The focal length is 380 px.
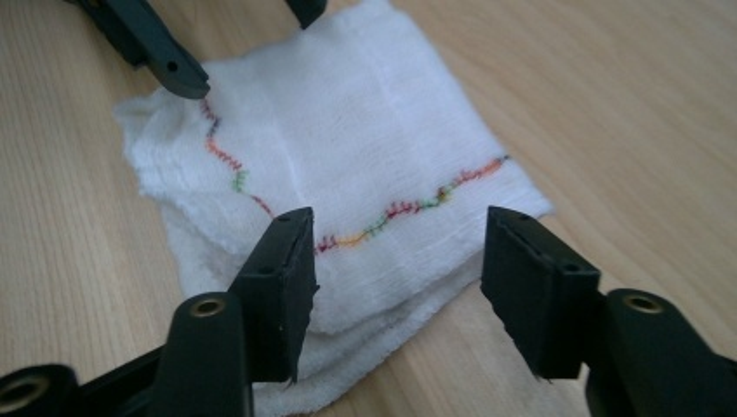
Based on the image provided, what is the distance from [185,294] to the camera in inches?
5.29

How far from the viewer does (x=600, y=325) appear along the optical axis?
0.07 metres

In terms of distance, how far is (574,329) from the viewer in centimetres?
7.1

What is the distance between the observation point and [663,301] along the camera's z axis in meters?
0.07

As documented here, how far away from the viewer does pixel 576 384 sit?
0.453 ft

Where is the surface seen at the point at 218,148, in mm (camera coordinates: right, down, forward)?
(-61, -24, 154)

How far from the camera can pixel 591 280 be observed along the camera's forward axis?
6.8 centimetres

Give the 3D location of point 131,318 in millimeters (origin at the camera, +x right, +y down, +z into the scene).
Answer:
(-84, 39, 133)

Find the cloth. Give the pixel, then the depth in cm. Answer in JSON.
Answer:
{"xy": [365, 146], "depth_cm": 15.2}

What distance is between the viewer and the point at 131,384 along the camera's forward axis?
0.205 ft

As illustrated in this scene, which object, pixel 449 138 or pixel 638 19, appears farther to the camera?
pixel 638 19

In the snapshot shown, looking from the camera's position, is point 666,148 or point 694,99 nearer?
point 666,148

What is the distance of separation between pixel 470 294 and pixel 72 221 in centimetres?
16.0

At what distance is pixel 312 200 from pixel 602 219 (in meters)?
0.13

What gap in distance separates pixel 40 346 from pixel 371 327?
111 mm

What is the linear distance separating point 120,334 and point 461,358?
0.397 ft

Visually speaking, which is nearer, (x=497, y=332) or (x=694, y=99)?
(x=497, y=332)

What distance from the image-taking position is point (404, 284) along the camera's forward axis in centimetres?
13.4
